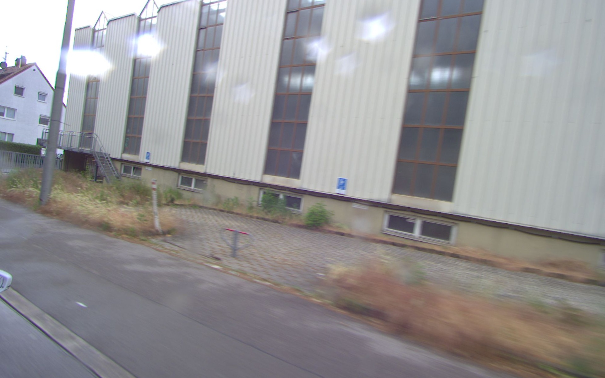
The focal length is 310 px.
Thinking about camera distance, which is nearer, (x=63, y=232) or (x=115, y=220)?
(x=63, y=232)

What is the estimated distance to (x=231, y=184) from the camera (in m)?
15.2

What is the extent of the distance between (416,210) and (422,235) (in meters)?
0.84

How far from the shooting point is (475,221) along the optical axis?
31.8 feet

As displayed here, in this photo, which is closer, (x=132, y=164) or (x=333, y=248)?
(x=333, y=248)

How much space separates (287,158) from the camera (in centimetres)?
1338

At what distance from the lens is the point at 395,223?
11118mm

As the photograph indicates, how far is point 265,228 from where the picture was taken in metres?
10.5

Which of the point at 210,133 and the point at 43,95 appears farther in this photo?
the point at 43,95

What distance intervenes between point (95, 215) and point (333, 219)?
7804 mm

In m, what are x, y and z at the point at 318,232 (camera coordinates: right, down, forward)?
(0.54, 1.22, 11.29)

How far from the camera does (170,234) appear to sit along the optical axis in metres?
7.45

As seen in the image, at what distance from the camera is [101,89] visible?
21695 millimetres

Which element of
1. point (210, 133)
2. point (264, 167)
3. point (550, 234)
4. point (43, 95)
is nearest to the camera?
point (550, 234)

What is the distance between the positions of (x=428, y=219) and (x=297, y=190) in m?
5.32

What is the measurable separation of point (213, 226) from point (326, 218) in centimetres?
423

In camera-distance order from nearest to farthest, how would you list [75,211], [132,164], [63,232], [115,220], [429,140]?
1. [63,232]
2. [115,220]
3. [75,211]
4. [429,140]
5. [132,164]

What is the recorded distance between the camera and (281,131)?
1367cm

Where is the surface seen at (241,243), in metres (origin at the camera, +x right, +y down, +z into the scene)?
(-1.51, 1.07, 7.46)

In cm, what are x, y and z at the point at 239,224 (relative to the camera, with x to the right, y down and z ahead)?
(-224, 90, 1086)

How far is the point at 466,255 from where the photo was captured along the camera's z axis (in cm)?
911

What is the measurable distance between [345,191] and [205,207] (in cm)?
695

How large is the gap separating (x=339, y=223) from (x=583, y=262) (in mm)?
7187
